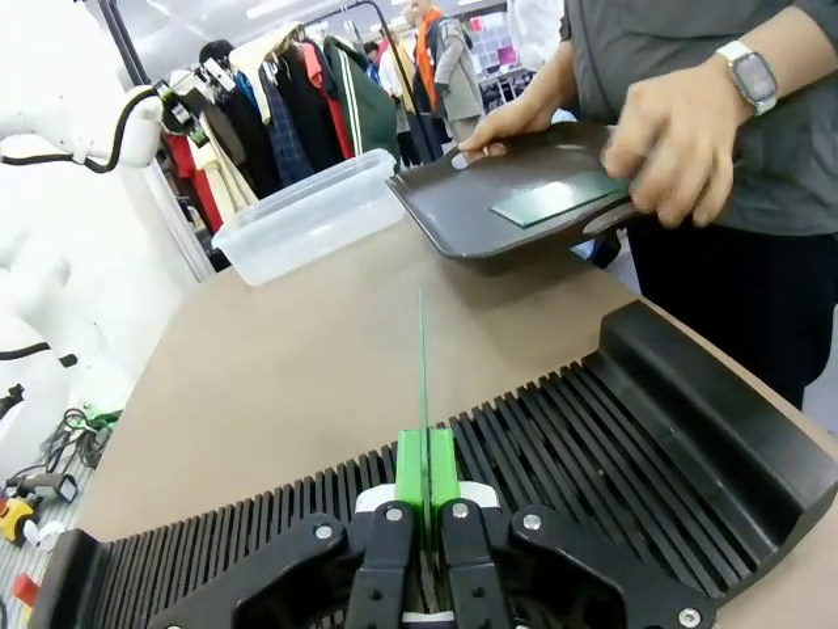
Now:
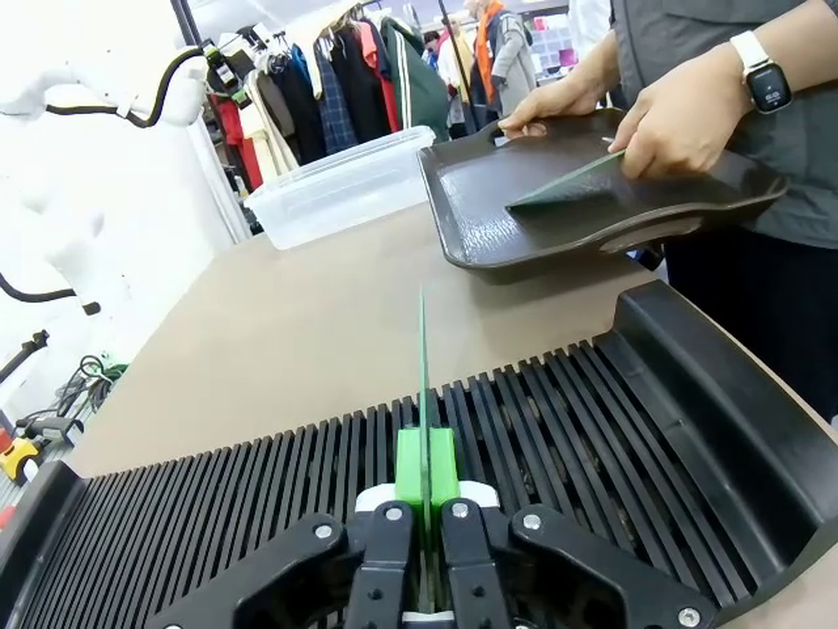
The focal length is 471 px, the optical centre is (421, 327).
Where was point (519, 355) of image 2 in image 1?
[516, 381]
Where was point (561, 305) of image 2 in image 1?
[543, 325]
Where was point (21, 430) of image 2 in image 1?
[12, 490]
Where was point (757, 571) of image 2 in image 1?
[755, 553]
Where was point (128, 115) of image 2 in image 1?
[86, 162]
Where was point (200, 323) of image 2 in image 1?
[185, 368]
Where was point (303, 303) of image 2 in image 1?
[287, 341]
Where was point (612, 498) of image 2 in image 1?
[618, 503]
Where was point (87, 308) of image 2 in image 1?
[63, 361]
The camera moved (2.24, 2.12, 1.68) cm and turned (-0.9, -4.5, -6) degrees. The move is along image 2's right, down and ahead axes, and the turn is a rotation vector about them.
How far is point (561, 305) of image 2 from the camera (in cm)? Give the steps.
In image 1: (543, 325)
Lens distortion: small
With the camera's turn undone = (543, 325) rotated by (0.9, 4.5, 6) degrees = (583, 333)
Shift in y = 333 - 305 = 28 px
Pixels from centre = 333 - 327 = 6 px
Depth = (focal length * move down - pixels from centre * move ahead) / shift = (471 * 2.12 - 6 * 1.68) / 28 = (998.52 - 10.08) / 28 = 988.44 / 28 = 35.3 cm
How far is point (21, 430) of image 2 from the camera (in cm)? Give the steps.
In image 1: (12, 490)
Lens distortion: too large to triangulate
Depth by eye ≈ 74.7 cm
